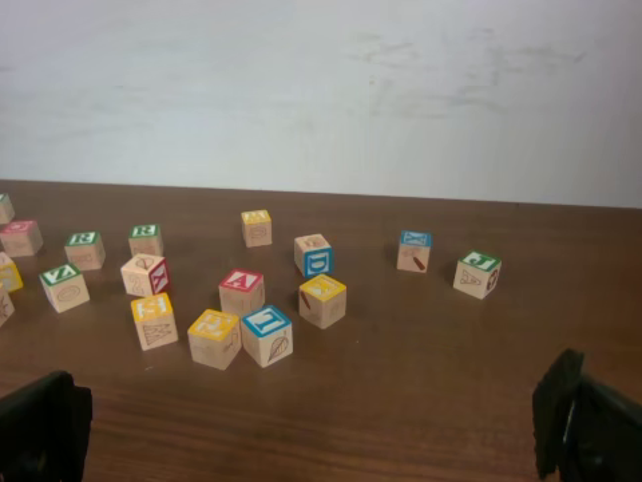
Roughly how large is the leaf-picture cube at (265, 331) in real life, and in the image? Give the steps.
Actual size ≈ 4.1 cm
Endpoints: (256, 312), (279, 359)
Size in the image = √((279 - 256)² + (359 - 312)²) = 52 px
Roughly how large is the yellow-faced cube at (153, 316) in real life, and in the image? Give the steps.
Actual size ≈ 4.0 cm
Endpoints: (148, 297), (161, 344)
Size in the image = √((161 - 148)² + (344 - 297)²) = 49 px
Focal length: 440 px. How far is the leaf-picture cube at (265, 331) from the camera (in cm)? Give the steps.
Distance = focal length · actual size / size in the image = 440 · 4.1 / 52 = 34.7 cm
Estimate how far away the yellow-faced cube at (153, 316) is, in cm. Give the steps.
Distance = focal length · actual size / size in the image = 440 · 4.0 / 49 = 35.9 cm
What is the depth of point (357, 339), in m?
0.365
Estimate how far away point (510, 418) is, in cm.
29.4
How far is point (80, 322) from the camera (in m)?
0.393
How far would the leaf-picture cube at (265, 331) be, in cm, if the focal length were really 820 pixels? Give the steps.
Distance = focal length · actual size / size in the image = 820 · 4.1 / 52 = 64.7 cm
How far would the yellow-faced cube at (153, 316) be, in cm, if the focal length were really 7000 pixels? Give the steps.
Distance = focal length · actual size / size in the image = 7000 · 4.0 / 49 = 571.4 cm
